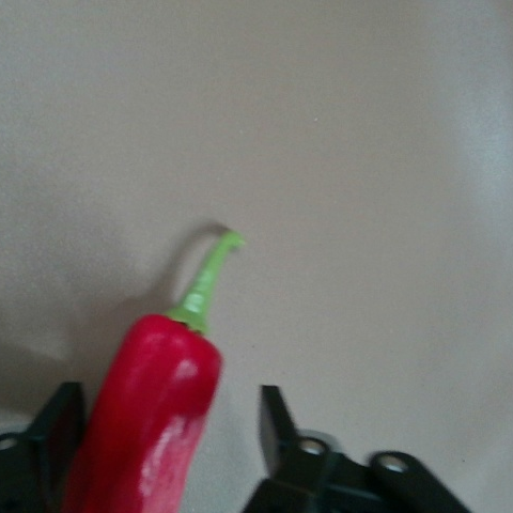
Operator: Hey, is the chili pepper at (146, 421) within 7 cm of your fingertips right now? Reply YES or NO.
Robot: YES.
